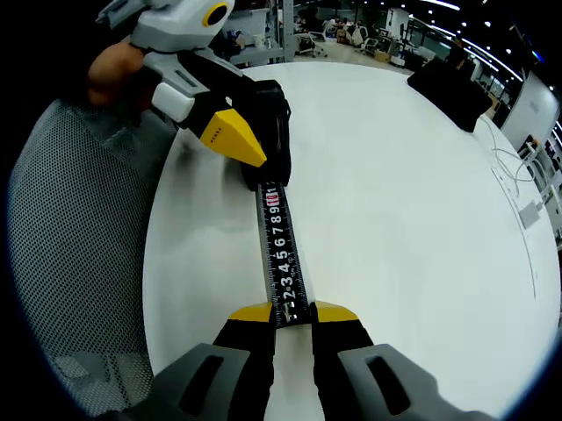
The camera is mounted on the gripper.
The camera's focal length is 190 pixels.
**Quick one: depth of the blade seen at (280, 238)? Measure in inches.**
The depth is 5.2 in.

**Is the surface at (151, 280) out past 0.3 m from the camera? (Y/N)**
N

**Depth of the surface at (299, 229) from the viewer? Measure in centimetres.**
15.4 cm, roughly.

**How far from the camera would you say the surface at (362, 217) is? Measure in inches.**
It's 6.2 in away.

